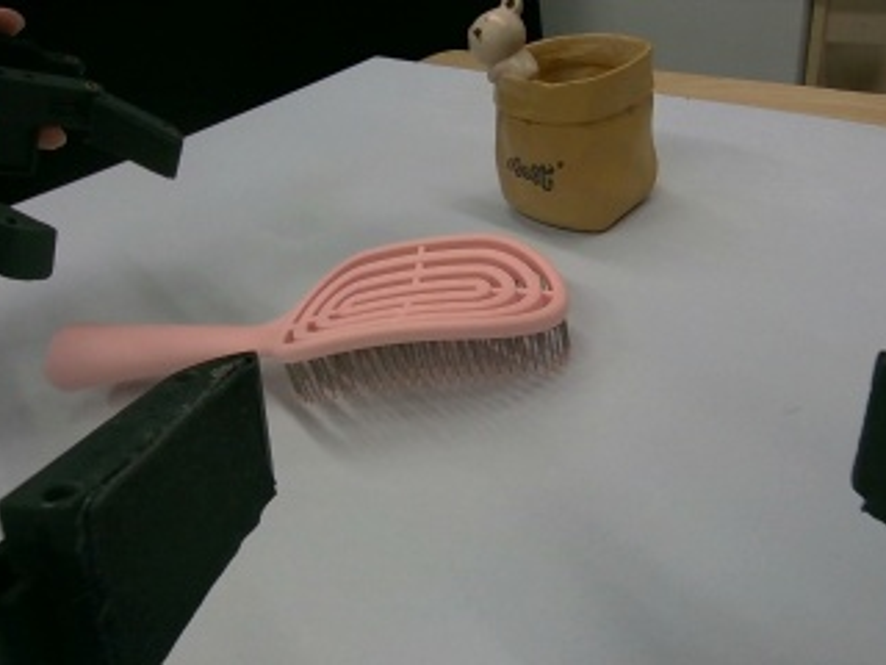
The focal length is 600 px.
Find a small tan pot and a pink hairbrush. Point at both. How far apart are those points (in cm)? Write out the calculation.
Small tan pot: pixel (574, 128), depth ≈ 27.1 cm
Pink hairbrush: pixel (438, 311), depth ≈ 22.1 cm
Difference in the image plane ≈ 10.1 cm
Depth difference = 27.1 - 22.1 = 5.0 cm
Total distance = sqrt(difference in the image plane^2 + depth difference^2) = sqrt(10.1^2 + 5.0^2) = 11.3 cm
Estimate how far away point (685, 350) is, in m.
0.230
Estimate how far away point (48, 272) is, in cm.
20.6
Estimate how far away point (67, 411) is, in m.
0.272
